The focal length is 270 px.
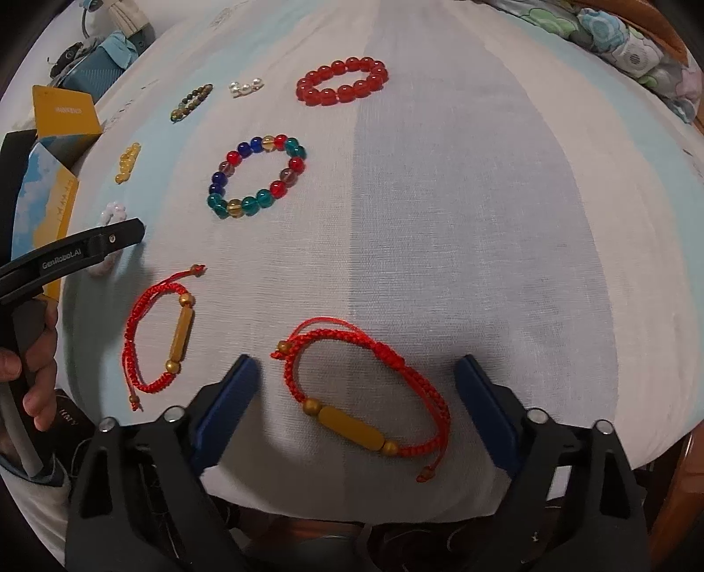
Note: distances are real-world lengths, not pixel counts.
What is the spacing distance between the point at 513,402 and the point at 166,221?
221mm

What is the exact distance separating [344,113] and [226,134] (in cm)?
9.6

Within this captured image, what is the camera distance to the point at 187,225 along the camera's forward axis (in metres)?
0.148

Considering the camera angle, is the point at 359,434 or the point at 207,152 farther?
the point at 207,152

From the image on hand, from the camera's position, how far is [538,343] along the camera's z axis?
0.105 meters

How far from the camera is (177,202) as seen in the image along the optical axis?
0.157 metres

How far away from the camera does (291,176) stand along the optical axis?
0.478ft

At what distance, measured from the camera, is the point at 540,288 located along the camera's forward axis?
0.371ft

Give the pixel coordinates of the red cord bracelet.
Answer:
[368,392]

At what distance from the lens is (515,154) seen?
0.140 metres

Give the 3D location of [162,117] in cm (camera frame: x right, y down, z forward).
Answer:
(-24.4, -21.0, 21.8)

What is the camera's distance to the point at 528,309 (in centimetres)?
11.1

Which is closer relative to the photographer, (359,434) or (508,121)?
(359,434)

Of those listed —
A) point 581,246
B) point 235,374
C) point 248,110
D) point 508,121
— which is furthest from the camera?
point 248,110

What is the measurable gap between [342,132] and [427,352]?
14.3 centimetres

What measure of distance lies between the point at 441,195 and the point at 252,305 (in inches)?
4.43

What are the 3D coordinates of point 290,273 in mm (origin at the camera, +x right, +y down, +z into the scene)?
(-34, -6, 129)

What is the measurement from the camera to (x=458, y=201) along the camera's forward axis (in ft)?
0.434
